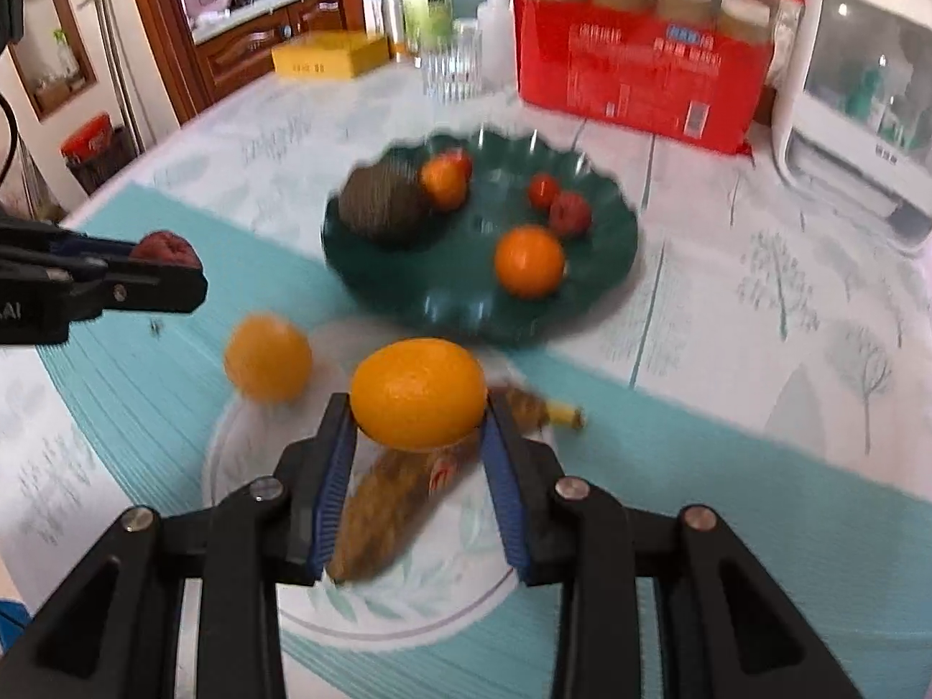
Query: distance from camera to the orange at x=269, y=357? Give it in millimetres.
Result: ~229 millimetres
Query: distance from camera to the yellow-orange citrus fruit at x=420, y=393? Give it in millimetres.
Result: ~104 millimetres
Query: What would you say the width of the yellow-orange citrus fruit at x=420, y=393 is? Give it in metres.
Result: ~0.035 metres
